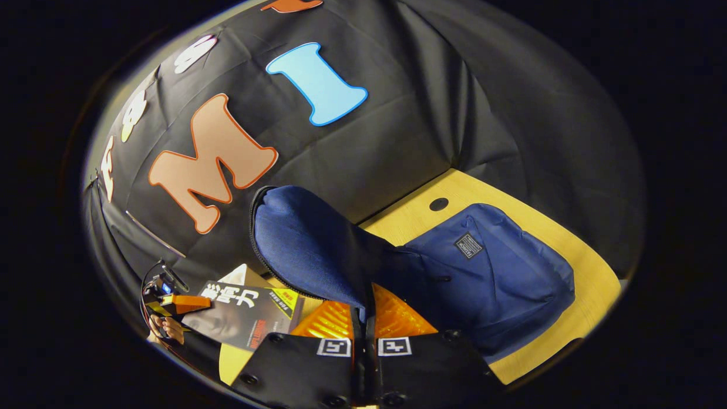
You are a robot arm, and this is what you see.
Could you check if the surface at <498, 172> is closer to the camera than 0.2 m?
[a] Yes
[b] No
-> b
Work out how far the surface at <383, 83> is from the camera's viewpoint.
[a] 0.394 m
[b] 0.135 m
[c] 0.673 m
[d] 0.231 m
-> a
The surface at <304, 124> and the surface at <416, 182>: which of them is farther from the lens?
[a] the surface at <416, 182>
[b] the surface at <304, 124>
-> a
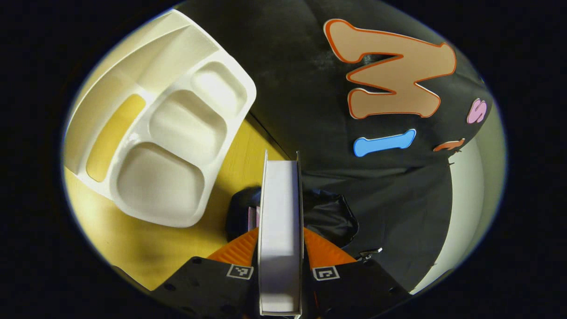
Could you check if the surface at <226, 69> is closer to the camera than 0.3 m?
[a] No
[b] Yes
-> b
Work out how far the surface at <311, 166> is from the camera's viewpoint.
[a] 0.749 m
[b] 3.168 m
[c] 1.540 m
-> a
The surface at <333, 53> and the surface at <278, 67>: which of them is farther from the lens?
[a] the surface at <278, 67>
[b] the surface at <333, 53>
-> a
